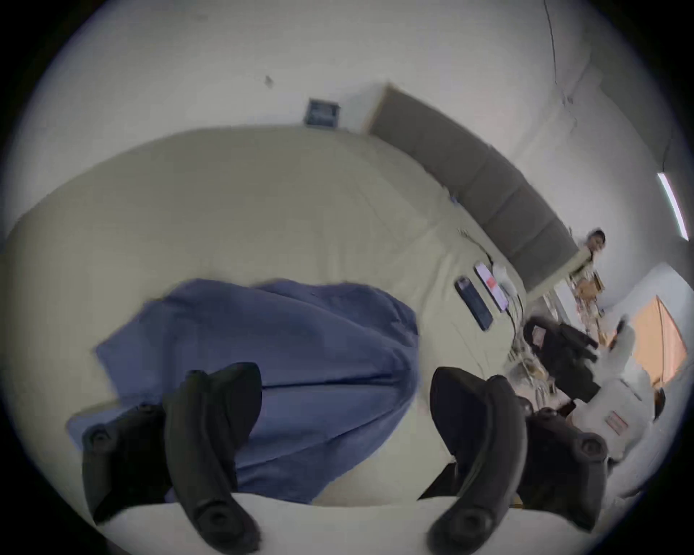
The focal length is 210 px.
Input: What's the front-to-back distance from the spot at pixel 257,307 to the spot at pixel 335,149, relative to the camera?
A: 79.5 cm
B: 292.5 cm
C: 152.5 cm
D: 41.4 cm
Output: D
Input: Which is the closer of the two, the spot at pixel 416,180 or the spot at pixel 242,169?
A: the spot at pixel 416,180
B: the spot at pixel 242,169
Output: B
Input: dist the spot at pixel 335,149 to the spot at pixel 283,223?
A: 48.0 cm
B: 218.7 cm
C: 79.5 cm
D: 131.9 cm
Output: A
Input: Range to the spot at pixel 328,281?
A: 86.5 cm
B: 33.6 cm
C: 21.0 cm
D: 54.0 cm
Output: B
